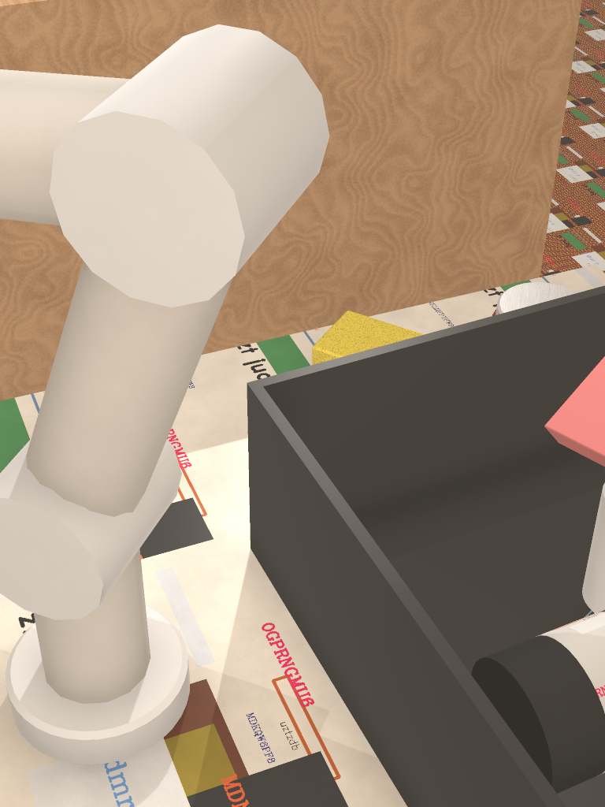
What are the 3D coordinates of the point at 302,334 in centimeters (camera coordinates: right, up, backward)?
(0.0, 6.9, -125.2)

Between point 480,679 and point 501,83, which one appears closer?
point 480,679

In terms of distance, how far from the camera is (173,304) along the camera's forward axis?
1.912ft

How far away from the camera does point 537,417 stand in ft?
3.483

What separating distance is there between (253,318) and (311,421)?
440mm

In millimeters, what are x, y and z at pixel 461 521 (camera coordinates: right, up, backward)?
(132, -98, -1037)

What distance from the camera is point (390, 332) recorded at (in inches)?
47.27

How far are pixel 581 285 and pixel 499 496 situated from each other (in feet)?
1.184

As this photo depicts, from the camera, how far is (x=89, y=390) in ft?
2.174

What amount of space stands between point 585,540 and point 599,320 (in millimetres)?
181

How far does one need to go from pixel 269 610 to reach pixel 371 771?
0.162m

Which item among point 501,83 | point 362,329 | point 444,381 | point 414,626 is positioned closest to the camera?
point 414,626

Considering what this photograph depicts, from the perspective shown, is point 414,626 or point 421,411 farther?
point 421,411

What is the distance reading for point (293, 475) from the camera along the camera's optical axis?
0.866 metres

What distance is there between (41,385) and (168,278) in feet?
2.522

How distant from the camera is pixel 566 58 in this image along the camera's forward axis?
132.8cm

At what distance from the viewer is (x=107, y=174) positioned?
21.76 inches

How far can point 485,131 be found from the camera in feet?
4.404

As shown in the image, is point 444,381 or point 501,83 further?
point 501,83

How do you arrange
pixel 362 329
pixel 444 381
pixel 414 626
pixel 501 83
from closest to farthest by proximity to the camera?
1. pixel 414 626
2. pixel 444 381
3. pixel 362 329
4. pixel 501 83

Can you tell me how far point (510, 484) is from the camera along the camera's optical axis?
1.074m

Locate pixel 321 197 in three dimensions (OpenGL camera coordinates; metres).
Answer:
(0.020, 0.217, -1.310)

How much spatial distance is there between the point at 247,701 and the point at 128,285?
1.346 feet
